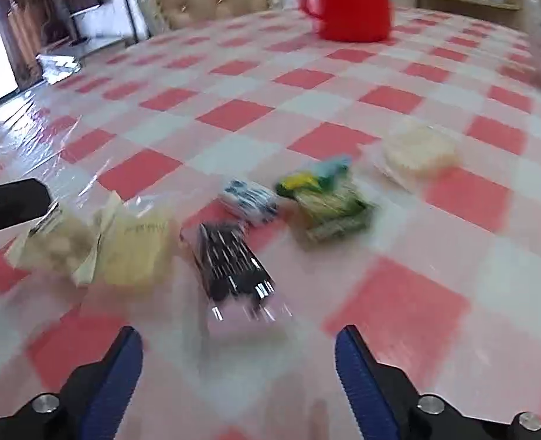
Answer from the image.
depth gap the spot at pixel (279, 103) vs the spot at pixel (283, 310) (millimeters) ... 176
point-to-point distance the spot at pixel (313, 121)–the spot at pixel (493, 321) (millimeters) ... 219
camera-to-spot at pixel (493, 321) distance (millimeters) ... 145
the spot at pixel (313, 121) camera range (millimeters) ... 306
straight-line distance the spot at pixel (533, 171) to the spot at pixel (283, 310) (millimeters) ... 228
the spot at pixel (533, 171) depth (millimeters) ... 229
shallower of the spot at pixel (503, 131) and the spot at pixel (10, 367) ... spot at pixel (10, 367)
